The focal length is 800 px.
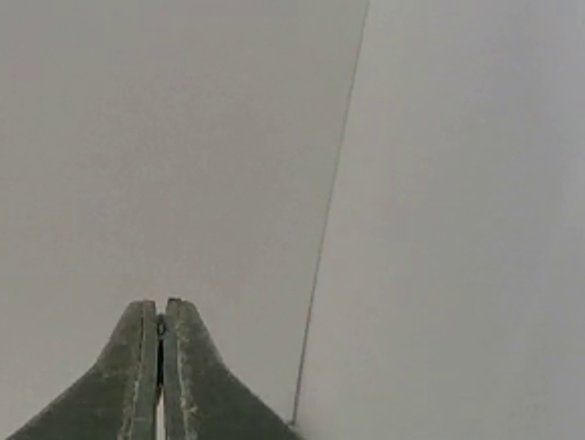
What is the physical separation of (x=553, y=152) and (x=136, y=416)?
438 mm

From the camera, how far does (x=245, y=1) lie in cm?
60.4

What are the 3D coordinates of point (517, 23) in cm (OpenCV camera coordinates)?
(13.3, -11.8, 49.9)

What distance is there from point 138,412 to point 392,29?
0.557 meters

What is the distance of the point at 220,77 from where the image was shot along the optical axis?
62.9 cm

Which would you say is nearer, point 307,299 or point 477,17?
point 477,17

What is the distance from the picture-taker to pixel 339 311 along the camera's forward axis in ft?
2.450

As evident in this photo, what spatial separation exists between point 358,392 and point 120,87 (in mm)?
349

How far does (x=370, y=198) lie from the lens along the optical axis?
2.213 ft

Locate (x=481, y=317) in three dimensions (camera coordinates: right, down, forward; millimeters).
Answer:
(127, 67, 569)

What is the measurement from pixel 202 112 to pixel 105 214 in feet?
0.383

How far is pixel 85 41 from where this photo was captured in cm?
56.7

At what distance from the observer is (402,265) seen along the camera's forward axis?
0.645m

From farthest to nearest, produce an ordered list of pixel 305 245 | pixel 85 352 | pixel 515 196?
pixel 305 245, pixel 85 352, pixel 515 196

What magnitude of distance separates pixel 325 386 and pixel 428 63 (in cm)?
35.3

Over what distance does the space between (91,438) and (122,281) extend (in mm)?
619

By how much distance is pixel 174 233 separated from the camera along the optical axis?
68.5 cm

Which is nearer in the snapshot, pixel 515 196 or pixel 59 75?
pixel 515 196

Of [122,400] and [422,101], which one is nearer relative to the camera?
[122,400]

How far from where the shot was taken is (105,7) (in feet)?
1.842

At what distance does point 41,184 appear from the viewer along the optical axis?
605mm

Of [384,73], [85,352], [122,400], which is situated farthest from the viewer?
[85,352]

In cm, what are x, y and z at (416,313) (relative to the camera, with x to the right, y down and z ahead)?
(9.4, 7.3, 63.7)
